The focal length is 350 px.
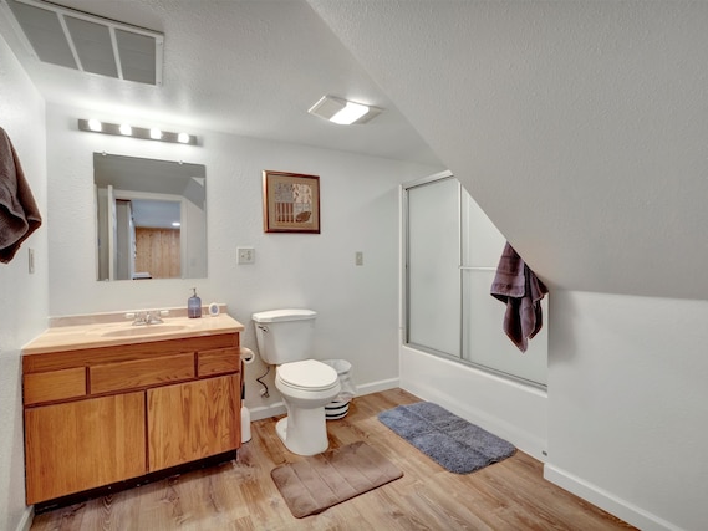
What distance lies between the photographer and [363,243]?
10.2 feet

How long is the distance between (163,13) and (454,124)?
3.80ft

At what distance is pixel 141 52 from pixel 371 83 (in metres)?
1.05

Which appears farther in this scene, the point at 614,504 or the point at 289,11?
the point at 614,504

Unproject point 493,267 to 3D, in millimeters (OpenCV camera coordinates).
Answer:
(967, 17, 2441)

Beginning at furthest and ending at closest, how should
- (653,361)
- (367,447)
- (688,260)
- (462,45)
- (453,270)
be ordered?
(453,270) → (367,447) → (653,361) → (688,260) → (462,45)

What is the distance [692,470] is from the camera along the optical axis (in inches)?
54.9

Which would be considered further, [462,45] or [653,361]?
[653,361]

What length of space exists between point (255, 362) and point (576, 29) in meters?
2.58

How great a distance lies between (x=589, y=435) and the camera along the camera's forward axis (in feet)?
5.66

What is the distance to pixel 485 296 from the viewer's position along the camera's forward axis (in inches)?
99.6

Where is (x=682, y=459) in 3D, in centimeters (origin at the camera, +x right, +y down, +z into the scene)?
(134, 79, 142)

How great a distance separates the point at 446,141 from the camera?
1391mm

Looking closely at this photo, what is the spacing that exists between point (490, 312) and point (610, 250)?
115cm

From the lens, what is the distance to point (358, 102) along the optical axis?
2031 mm

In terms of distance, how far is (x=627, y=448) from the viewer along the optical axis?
158 cm

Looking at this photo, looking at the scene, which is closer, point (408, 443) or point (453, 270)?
point (408, 443)

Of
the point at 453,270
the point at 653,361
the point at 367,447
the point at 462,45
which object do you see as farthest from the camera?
the point at 453,270

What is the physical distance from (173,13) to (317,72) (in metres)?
0.63

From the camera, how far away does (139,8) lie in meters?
1.30

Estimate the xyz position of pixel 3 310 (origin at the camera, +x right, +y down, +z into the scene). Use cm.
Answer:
(-138, 18, 142)

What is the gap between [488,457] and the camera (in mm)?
2089

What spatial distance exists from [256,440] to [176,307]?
104 cm
